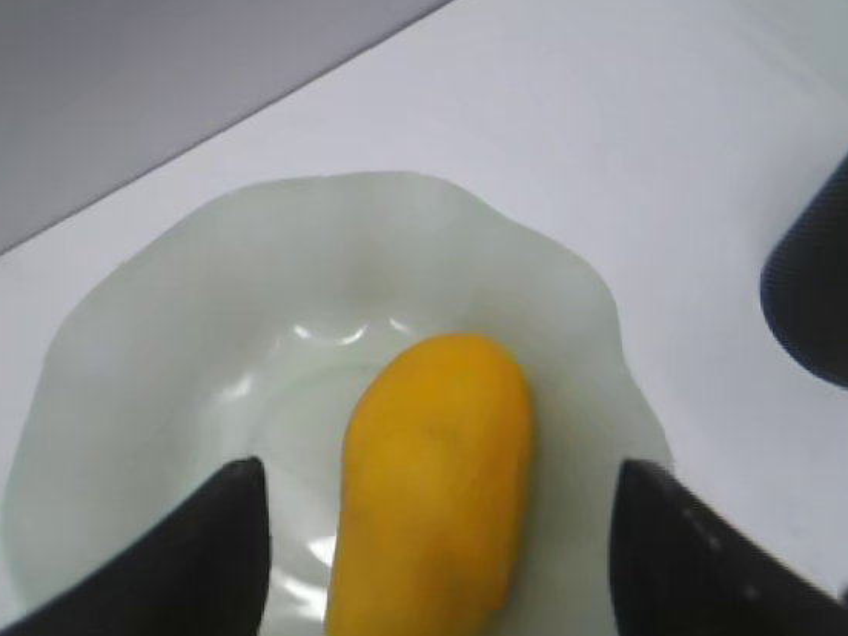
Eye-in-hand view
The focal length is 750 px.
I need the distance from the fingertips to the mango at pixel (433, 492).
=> 4.6 in
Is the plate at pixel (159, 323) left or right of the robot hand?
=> Left
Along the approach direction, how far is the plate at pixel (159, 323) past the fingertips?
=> 6.4 in
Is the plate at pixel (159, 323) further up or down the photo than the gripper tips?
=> Up
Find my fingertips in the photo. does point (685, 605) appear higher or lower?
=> Lower
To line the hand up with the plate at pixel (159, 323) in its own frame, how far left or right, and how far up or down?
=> Left: 4.0 in, down: 1.1 in
